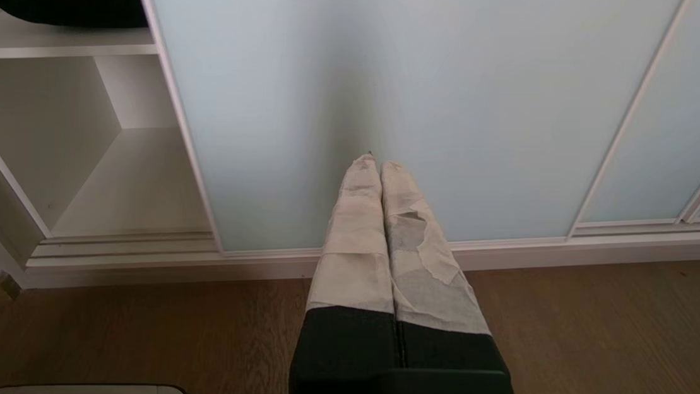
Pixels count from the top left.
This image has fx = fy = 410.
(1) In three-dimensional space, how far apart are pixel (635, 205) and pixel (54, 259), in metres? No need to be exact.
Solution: Around 1.25 m, point to point.
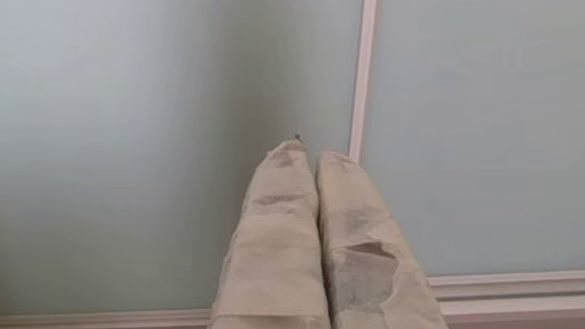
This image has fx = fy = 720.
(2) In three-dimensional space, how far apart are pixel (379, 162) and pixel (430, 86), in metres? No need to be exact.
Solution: Around 0.10 m, point to point.
